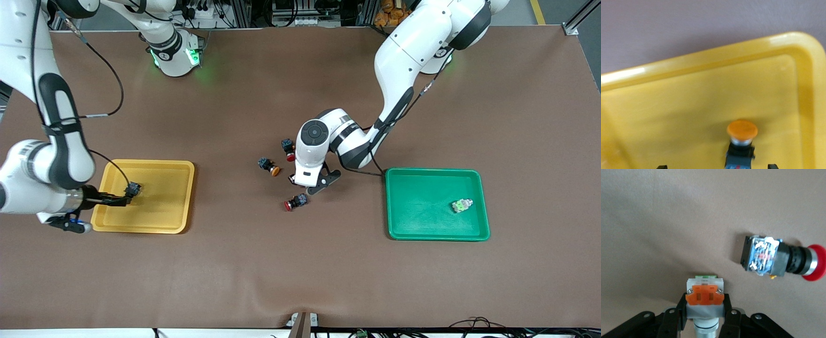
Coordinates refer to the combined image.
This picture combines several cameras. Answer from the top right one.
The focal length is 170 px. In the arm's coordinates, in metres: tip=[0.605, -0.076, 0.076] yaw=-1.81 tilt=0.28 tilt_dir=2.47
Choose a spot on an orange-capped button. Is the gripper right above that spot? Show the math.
Orange-capped button: at (740, 151)
Where the gripper would land: (727, 126)
Gap right in the picture ≈ 0.020 m
Gap up in the picture ≈ -0.020 m
Picture right, in the arm's axes = (cos(yaw), sin(yaw)) = (cos(-1.81), sin(-1.81)) = (-0.237, -0.972)
Picture up, in the arm's axes = (-sin(yaw), cos(yaw)) = (0.972, -0.237)
Move = gap right · picture right + gap up · picture up = 0.020 · (-0.237, -0.972) + (-0.020) · (0.972, -0.237) = (-0.024, -0.015) m
Goal = tip + move = (0.605, -0.076) + (-0.024, -0.015) = (0.581, -0.091) m
Distance to move = √((-0.024)² + (-0.015)²) = 0.028 m
Lined up (within 0.02 m)? 0.028 ≥ 0.02, so no
